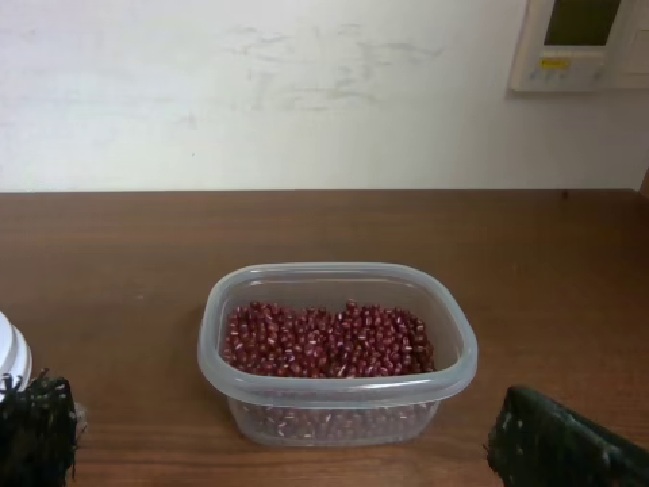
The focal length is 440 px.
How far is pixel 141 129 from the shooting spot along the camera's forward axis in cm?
55.7

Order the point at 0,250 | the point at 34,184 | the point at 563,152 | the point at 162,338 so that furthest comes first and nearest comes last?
1. the point at 563,152
2. the point at 34,184
3. the point at 0,250
4. the point at 162,338

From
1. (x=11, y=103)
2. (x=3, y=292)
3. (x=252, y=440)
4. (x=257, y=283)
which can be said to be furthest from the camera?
(x=11, y=103)

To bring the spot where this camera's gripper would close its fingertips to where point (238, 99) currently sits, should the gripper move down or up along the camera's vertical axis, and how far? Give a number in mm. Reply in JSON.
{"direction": "up", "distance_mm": 220}

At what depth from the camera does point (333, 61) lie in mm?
550

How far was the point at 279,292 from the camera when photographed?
31.6 centimetres

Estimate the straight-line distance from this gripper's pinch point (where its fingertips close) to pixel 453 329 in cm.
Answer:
20.1

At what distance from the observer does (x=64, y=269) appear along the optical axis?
0.423 meters

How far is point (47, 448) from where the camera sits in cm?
8.2

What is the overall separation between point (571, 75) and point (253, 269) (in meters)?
0.516

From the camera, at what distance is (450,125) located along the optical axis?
61.0 cm

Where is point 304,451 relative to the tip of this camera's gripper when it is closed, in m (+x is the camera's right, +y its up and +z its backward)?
(-0.005, -0.094, -0.177)

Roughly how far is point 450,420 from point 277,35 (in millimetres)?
455

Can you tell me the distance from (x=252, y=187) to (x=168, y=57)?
0.646 feet

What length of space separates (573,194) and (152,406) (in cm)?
64.0

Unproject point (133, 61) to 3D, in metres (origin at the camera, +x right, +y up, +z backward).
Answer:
(-0.234, 0.223, -0.518)

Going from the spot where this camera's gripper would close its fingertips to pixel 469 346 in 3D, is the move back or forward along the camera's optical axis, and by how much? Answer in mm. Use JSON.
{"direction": "forward", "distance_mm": 160}

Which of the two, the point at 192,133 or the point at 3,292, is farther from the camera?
the point at 192,133

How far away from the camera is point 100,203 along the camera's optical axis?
0.560m

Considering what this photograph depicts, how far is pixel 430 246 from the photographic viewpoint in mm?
507

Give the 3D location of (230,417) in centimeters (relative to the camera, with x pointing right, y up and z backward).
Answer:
(-6.3, -11.6, -28.9)

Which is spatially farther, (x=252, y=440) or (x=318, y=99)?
(x=318, y=99)

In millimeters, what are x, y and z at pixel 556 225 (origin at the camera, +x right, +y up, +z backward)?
(291, 23, -575)

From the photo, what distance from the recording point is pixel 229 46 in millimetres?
524

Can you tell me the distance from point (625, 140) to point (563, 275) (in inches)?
12.42

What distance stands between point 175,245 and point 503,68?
470 mm

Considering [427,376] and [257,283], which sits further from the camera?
[257,283]
